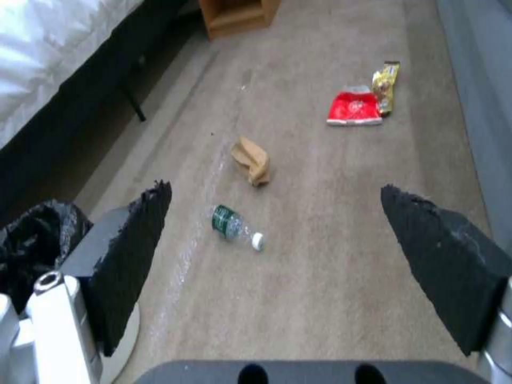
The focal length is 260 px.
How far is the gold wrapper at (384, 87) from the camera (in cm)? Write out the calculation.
Real size: about 7.3 cm
Edges: (371, 85), (393, 89)
Apparent size = sqrt((393 - 371)^2 + (89 - 85)^2) = 22 px
Distance from the camera = focal length * real size / apparent size = 260 * 7.3 / 22 = 86.3 cm
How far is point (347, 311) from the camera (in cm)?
54.0
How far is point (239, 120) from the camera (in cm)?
104.9
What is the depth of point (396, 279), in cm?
54.4
